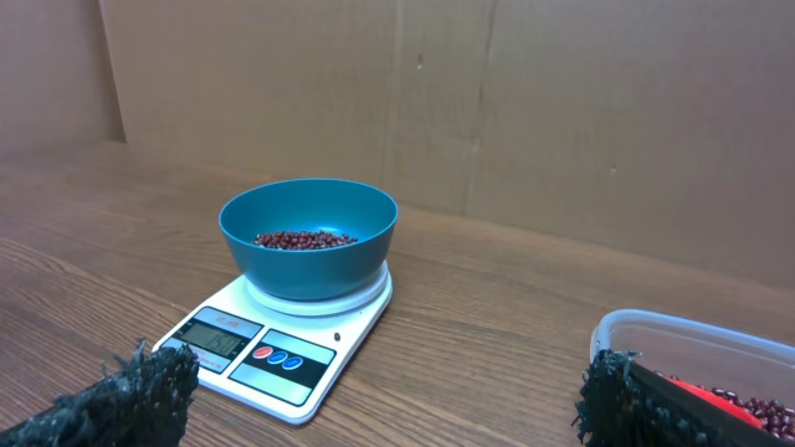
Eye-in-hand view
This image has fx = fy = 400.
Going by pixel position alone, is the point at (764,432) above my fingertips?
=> no
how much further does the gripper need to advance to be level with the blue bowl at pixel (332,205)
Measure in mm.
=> 359 mm
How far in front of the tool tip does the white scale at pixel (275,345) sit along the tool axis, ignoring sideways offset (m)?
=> 0.188 m
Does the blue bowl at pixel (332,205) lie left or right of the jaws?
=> left
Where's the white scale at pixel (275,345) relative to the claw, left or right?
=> left
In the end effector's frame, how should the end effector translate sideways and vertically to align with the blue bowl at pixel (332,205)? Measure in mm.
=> left 74 mm, down 105 mm
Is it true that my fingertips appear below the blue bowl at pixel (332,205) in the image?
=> yes
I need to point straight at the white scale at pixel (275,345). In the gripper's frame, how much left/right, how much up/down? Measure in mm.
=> left 100 mm, down 161 mm
